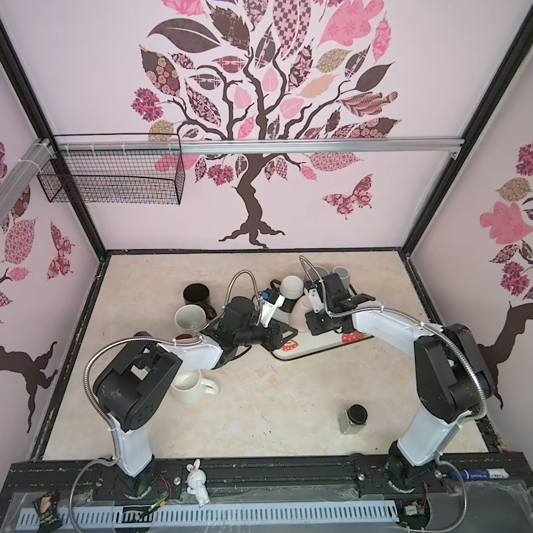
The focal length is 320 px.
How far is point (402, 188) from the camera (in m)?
1.12
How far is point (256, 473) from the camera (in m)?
0.78
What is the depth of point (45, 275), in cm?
93.4
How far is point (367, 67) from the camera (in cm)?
80.5
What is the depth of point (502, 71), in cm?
79.6
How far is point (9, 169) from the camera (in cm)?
77.6
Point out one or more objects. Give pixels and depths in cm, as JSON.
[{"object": "black front base frame", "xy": [464, 492], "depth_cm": 73.0}, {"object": "black wire basket", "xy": [97, 168], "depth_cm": 96.2}, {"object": "diagonal aluminium rail", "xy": [41, 153], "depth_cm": 84.5}, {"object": "white slotted cable duct", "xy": [379, 511], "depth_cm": 72.1}, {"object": "white rabbit figurine", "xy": [196, 476], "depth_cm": 73.6}, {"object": "horizontal aluminium rail back", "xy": [243, 145], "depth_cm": 94.5}]
